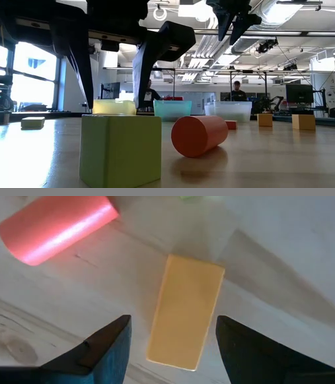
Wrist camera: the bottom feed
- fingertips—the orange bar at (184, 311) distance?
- 1.0 cm
